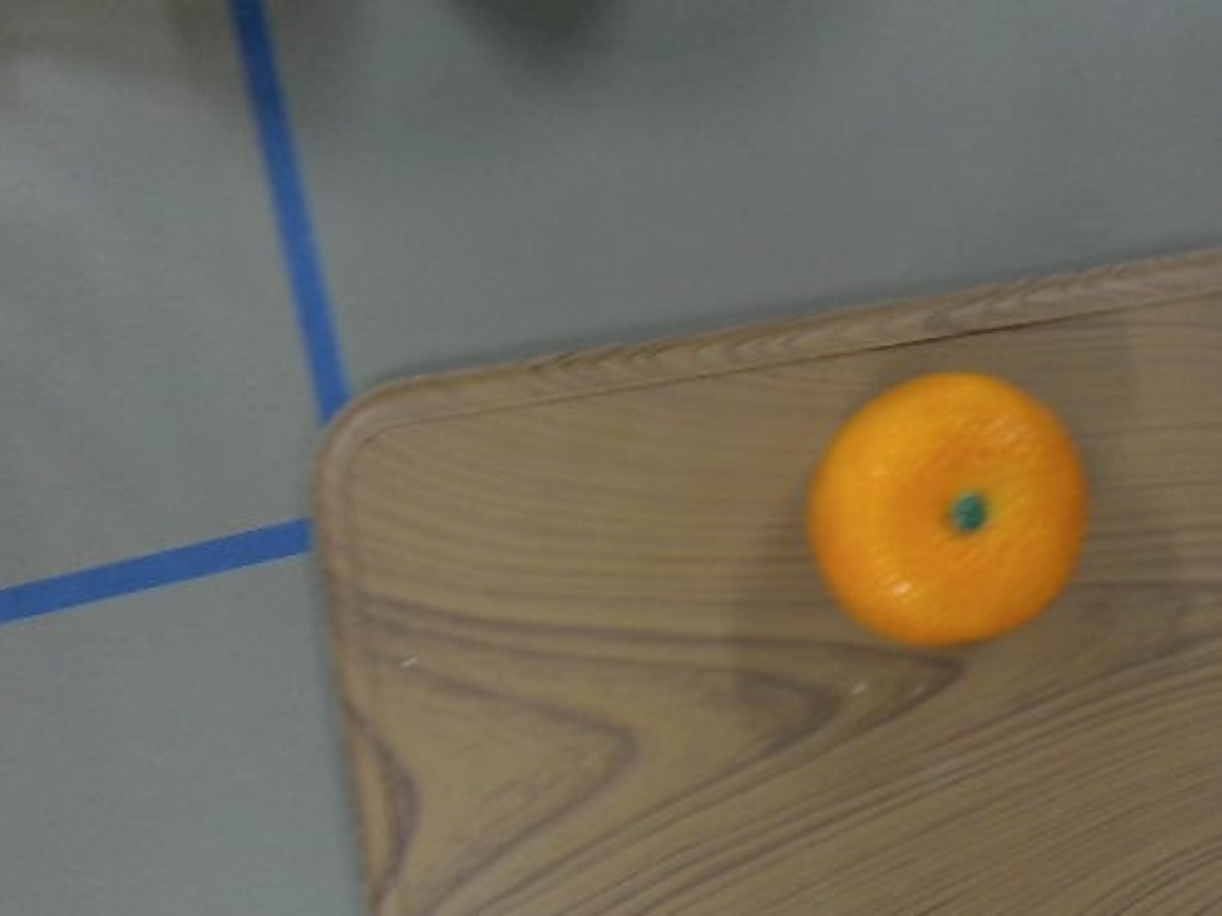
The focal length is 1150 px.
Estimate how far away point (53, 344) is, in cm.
34.9
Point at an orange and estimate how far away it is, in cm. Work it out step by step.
Position in the image: (946, 512)
Edges: (810, 509), (1084, 509)
Apparent size = 1084 - 810 = 274 px
Actual size ≈ 6.9 cm
Distance = focal length * actual size / apparent size = 1150 * 6.9 / 274 = 29.0 cm
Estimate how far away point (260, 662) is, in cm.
34.7
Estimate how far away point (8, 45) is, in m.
0.350
